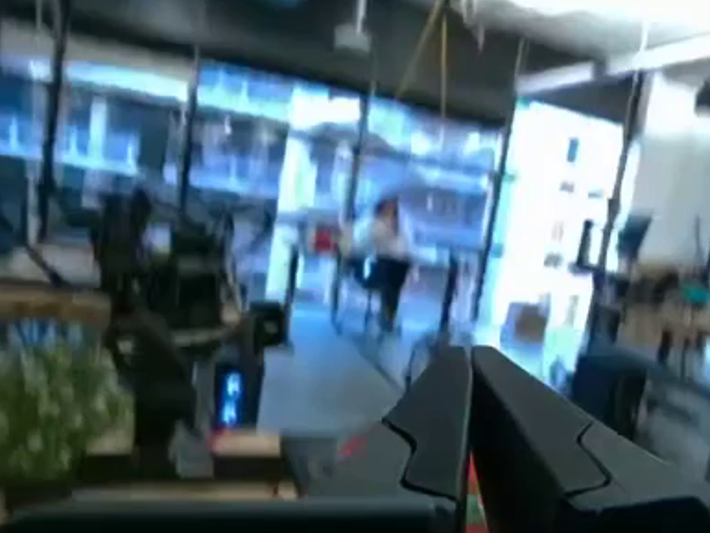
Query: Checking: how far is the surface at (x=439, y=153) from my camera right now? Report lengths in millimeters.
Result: 4508
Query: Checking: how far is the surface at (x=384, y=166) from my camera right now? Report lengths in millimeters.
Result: 4441
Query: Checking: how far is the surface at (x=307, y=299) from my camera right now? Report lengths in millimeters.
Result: 4390
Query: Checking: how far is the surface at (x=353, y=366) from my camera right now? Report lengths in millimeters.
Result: 4263
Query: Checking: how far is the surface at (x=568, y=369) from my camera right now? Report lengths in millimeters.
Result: 3991
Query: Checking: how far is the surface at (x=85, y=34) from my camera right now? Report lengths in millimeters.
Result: 3923
